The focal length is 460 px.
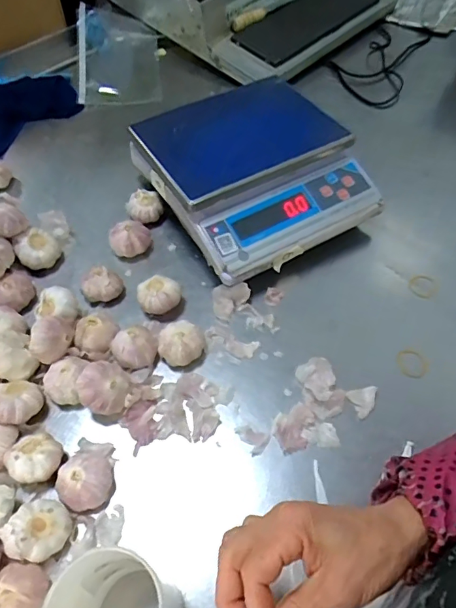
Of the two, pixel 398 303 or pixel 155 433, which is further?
pixel 398 303

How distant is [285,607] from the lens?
0.288 meters

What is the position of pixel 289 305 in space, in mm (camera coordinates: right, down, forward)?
(87, 2, 647)

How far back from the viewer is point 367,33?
116.2 cm

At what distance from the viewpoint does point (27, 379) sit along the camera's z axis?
562 mm

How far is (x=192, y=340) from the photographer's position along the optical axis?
22.49 inches

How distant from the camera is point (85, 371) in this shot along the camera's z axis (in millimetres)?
529

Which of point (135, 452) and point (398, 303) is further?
point (398, 303)

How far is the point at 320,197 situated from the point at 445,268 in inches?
8.56

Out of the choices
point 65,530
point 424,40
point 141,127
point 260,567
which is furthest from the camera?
point 424,40

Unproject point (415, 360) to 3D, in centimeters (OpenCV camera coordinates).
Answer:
(24.4, 7.3, 59.5)

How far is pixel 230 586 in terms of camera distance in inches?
11.93

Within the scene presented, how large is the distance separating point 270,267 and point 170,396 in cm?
22.4

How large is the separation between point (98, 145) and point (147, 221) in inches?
9.54

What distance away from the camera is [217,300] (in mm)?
644

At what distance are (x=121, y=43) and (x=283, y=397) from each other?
0.941m

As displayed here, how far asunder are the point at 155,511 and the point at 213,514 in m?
0.063

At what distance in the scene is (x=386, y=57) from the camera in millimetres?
1141

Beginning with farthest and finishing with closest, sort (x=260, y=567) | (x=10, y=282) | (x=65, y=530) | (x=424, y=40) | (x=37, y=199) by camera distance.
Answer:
(x=424, y=40) → (x=37, y=199) → (x=10, y=282) → (x=65, y=530) → (x=260, y=567)

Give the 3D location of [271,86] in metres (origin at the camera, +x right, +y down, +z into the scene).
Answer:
(0.070, -0.348, 0.733)

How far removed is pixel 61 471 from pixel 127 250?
32.8 centimetres

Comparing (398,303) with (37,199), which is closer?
(398,303)

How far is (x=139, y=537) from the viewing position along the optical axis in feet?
1.571
